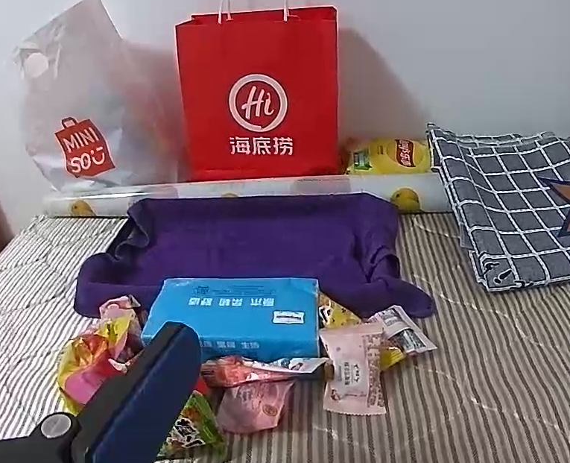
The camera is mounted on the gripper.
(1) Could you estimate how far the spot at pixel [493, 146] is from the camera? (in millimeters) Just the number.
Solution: 651
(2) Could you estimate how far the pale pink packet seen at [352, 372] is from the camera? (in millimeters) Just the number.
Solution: 359
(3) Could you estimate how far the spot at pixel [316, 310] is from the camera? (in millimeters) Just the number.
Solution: 397
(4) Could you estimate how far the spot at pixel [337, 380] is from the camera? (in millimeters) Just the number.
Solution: 360
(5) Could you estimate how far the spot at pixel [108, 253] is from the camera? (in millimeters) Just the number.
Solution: 531
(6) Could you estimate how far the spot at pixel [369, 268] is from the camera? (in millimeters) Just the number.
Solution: 489
